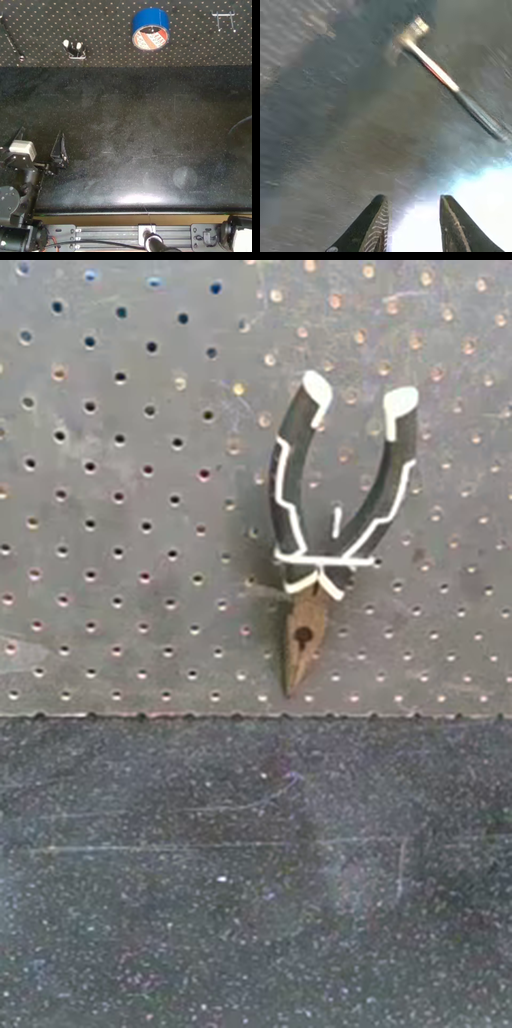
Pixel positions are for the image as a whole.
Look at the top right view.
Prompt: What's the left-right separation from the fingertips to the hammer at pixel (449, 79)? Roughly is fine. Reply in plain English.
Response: Approximately 4cm right.

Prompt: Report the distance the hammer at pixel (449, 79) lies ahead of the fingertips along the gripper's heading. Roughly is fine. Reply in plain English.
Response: 21cm ahead.

